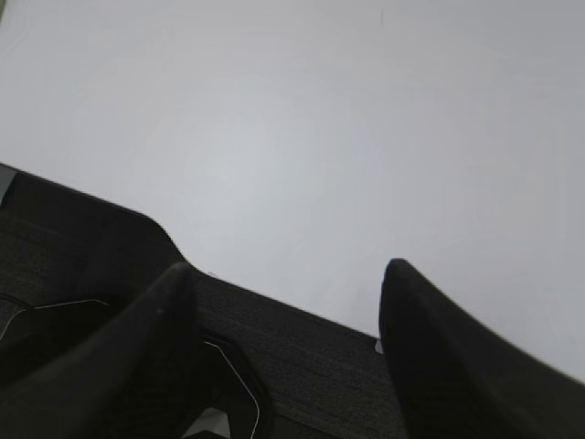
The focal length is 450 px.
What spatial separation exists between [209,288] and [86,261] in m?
0.284

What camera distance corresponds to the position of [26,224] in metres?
1.036

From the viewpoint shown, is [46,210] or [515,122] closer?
[515,122]

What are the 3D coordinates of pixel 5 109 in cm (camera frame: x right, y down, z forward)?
(-21.9, -7.1, 34.2)

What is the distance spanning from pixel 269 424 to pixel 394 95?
2.376 ft

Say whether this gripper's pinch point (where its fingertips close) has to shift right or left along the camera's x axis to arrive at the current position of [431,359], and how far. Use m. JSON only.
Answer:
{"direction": "right", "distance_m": 0.027}

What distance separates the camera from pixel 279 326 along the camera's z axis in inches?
38.45

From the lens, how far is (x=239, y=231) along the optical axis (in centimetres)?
31.2

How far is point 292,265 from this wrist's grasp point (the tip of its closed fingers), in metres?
0.185

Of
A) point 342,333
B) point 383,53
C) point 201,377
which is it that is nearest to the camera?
point 383,53

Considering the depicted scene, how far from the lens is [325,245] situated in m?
0.308

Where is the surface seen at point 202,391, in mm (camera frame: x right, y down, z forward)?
(-156, 322, 769)

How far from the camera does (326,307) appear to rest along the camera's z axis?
29.7 cm

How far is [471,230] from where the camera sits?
0.310 m

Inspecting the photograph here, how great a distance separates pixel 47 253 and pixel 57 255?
22 mm

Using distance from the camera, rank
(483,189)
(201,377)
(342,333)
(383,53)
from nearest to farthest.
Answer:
(483,189)
(383,53)
(201,377)
(342,333)

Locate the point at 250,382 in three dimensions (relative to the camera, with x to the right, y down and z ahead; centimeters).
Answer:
(-8.5, 35.3, 88.5)

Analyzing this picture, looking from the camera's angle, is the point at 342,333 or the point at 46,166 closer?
the point at 46,166

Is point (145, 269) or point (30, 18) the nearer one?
point (30, 18)

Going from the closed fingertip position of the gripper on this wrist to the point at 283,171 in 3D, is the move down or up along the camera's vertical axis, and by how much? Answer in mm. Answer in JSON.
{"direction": "up", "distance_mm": 48}

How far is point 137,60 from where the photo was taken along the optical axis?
0.351 metres

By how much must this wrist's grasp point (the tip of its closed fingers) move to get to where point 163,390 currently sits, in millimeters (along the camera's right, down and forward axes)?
(-26, 13, -28)

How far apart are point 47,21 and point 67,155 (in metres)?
0.119

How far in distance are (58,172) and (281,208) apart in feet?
0.537

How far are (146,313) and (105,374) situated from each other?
0.80 inches

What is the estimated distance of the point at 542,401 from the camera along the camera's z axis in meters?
0.062

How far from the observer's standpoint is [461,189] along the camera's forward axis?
318mm
